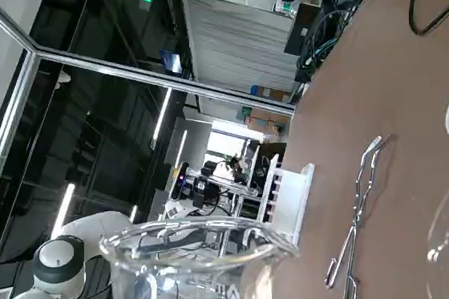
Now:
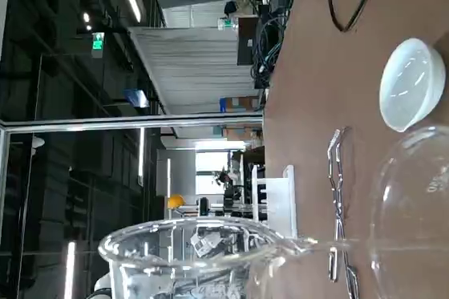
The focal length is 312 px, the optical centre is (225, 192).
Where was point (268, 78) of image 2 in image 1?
[312, 73]
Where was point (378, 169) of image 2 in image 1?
[417, 184]
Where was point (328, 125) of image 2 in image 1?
[369, 130]
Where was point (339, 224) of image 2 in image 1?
[352, 232]
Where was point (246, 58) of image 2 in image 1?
[295, 47]
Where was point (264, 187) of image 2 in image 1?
[278, 178]
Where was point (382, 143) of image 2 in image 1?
[429, 157]
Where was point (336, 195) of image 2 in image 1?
[358, 202]
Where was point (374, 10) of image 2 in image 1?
out of view
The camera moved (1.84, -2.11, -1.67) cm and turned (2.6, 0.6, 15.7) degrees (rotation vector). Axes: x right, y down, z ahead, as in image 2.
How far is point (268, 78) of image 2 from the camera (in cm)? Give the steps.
Same point in image 1: (312, 73)
Lens distortion: small
Corrected for the turn = (312, 73) rotated by (-2.6, -0.6, -15.7) degrees = (274, 71)
Disparity in y = 71 - 78 = -7 px, too small to triangulate
Depth: about 108.9 cm
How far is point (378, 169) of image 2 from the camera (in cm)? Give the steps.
Same point in image 1: (417, 184)
Lens distortion: small
Corrected for the turn = (417, 184) rotated by (-2.6, -0.6, -15.7) degrees = (405, 147)
Disparity in x = 405 - 378 = 27 px
Pixels from centre = 405 - 225 = 180 px
Depth = (focal length * move right - pixels from centre * move ahead) / disparity = (312 * 1.84 - 180 * (-1.67)) / 27 = (574.08 - (-300.6)) / 27 = 874.68 / 27 = 32.4 cm
